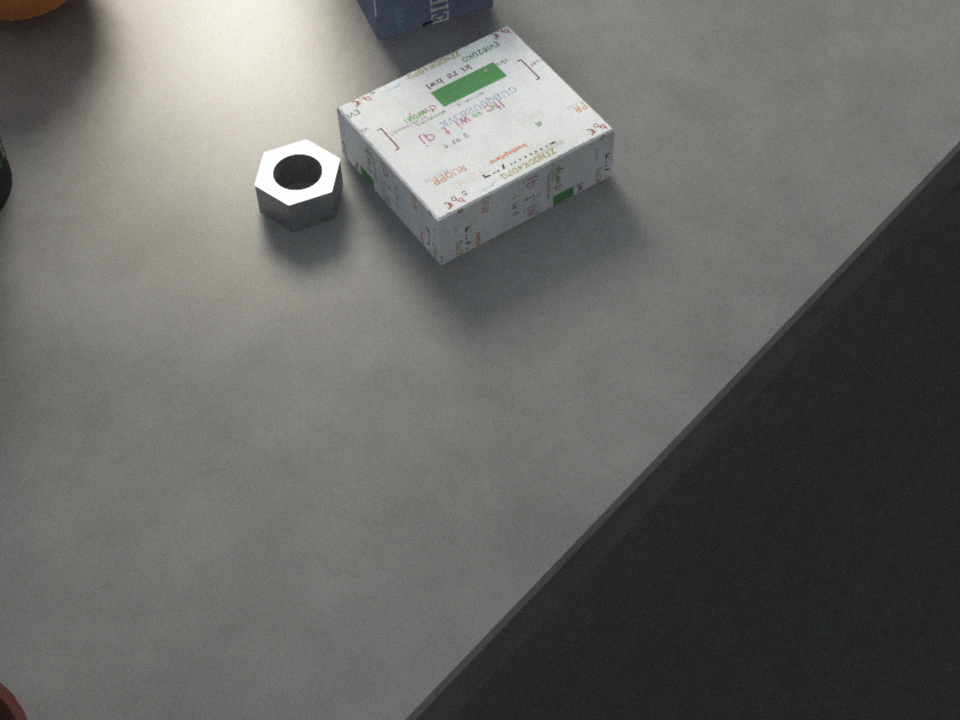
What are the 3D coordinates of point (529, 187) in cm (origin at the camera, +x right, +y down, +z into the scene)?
(2.0, -7.0, 74.5)

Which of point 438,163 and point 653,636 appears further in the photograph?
point 653,636

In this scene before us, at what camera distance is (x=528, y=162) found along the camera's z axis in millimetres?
742

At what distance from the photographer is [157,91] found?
813mm

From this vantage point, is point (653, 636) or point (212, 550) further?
point (653, 636)

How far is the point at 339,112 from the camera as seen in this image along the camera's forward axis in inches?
30.09

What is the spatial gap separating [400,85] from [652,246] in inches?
4.96

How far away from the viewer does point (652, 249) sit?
74.9cm

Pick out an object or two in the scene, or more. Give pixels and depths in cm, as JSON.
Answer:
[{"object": "nut", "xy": [295, 170], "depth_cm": 77.2}]

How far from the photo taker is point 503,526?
67.1 centimetres

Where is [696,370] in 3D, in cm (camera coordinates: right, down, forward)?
(8.4, 0.4, 71.2)

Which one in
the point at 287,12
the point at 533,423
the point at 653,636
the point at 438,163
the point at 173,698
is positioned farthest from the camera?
the point at 653,636

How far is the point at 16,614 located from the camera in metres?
0.65

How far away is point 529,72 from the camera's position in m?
0.77

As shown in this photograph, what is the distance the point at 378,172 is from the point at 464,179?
4.2 cm

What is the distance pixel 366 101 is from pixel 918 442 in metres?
1.01

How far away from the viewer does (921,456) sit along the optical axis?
165.0 cm

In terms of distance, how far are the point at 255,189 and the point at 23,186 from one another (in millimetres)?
99
